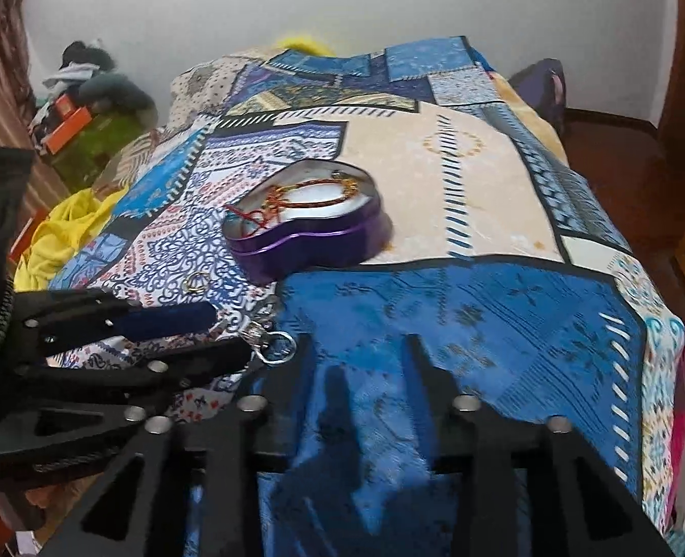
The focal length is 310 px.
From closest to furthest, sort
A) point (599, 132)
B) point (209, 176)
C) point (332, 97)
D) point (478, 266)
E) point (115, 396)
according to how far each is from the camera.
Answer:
point (115, 396), point (478, 266), point (209, 176), point (332, 97), point (599, 132)

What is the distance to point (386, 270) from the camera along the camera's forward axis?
173 mm

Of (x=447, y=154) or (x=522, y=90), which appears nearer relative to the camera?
(x=447, y=154)

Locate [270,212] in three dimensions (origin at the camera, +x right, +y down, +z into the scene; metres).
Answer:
(-0.049, -0.044, 0.207)

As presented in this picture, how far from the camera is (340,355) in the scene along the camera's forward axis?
0.475ft

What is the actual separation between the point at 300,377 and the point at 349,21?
1.483 meters

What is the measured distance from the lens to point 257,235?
0.169 meters

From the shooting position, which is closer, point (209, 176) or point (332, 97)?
point (209, 176)

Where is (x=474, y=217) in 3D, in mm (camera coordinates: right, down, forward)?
(82, -38, 182)

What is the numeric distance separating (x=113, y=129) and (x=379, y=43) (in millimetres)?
1435

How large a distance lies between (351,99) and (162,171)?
0.240m

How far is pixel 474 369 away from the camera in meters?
0.119

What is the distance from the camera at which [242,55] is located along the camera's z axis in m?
0.615

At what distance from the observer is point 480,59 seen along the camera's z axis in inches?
20.42

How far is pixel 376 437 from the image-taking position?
11.6cm

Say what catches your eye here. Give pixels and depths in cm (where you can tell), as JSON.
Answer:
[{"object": "bedspread", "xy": [466, 185], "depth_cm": 20.8}, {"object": "wooden floor", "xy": [634, 185]}]

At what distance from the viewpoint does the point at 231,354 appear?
0.136m

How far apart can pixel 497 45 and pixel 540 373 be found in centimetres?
155.3
